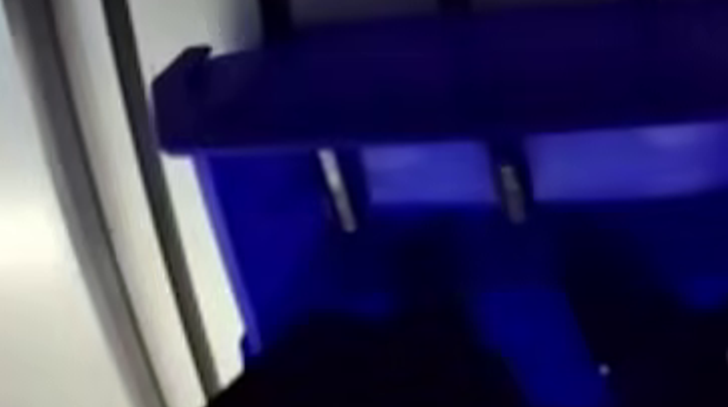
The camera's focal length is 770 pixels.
Camera-to-blue plastic bin at (x=494, y=81) range?
It's about 15.3cm away.

